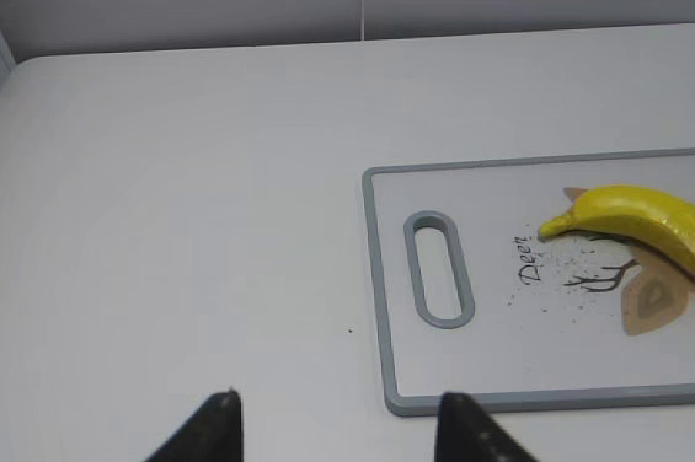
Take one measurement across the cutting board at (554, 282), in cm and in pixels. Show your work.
Physical size ≈ 21.4 cm
Opposite edges: (374, 292), (685, 276)
Size in the image = sqrt((685 - 374)^2 + (292 - 276)^2) = 311 px
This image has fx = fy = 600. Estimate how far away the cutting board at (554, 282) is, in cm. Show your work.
Depth = focal length * physical size / size in the image = 600 * 21.4 / 311 = 41.3 cm
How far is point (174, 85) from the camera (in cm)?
63.3
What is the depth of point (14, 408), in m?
0.39
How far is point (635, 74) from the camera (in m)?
0.59
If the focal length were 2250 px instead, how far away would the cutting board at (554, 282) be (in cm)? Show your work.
Depth = focal length * physical size / size in the image = 2250 * 21.4 / 311 = 154.8 cm
